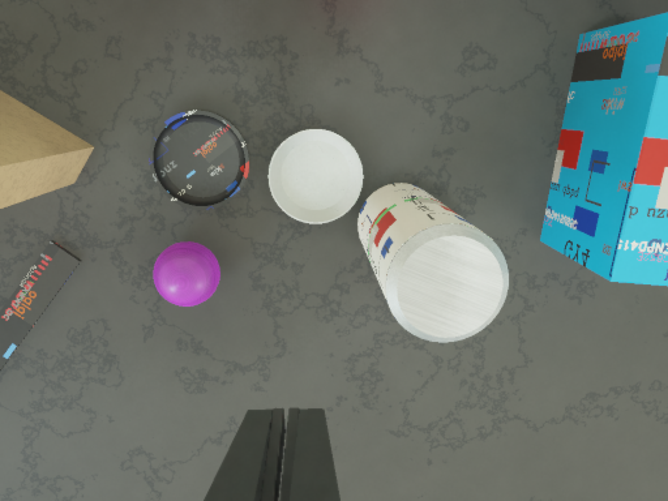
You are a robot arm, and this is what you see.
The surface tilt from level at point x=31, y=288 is 0 degrees.
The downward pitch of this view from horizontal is 75 degrees.
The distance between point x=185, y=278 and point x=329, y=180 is 4.2 inches.
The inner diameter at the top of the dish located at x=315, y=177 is 2.2 inches.
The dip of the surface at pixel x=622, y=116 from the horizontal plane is 90 degrees.
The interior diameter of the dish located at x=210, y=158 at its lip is 2.2 inches.
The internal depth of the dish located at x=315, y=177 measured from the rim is 0.3 inches.
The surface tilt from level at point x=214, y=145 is 0 degrees.
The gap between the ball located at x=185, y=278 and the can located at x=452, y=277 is 3.5 inches.
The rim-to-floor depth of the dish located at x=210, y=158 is 0.3 inches.
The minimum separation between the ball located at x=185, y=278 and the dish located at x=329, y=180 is 2.0 inches.
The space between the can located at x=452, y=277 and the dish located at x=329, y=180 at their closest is 0.2 inches.
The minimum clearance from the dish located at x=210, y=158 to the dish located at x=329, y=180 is 0.5 inches.
